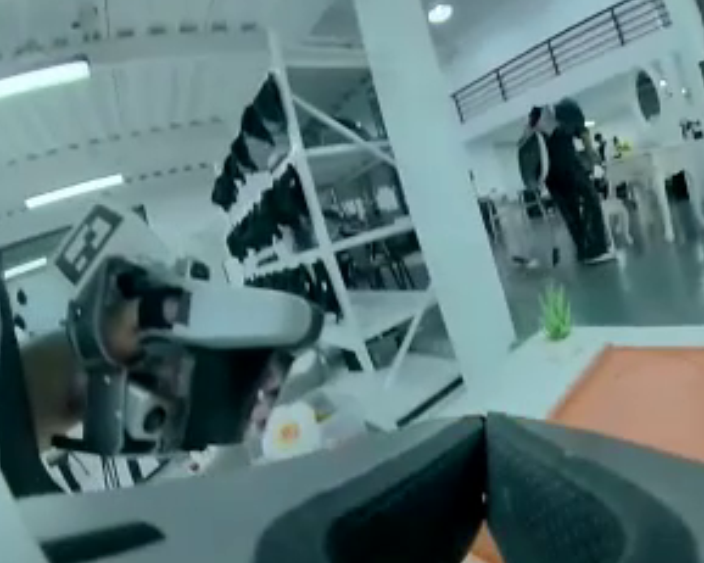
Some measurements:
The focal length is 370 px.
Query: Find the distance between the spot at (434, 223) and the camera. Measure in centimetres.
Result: 161 centimetres.
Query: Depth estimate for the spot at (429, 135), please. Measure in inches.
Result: 61 inches.
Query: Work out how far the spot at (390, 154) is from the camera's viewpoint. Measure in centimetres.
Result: 173 centimetres.
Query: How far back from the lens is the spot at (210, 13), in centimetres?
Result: 229 centimetres.
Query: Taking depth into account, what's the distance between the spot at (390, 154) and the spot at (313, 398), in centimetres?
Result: 141 centimetres.
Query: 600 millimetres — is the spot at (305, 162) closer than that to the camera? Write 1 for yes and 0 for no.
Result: 0
